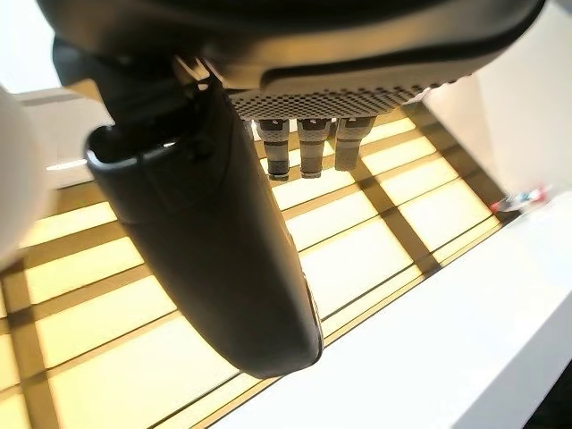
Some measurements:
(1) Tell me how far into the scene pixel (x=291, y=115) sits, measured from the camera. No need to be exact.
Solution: Approximately 10 cm.
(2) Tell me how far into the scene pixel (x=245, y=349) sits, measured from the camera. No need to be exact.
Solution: Approximately 9 cm.
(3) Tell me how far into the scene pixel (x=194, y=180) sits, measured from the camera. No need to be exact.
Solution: Approximately 5 cm.
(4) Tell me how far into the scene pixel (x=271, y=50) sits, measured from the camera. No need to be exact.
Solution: Approximately 5 cm.
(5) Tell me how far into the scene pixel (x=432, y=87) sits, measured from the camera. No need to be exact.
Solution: Approximately 6 cm.
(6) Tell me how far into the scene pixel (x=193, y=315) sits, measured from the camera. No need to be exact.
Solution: Approximately 8 cm.
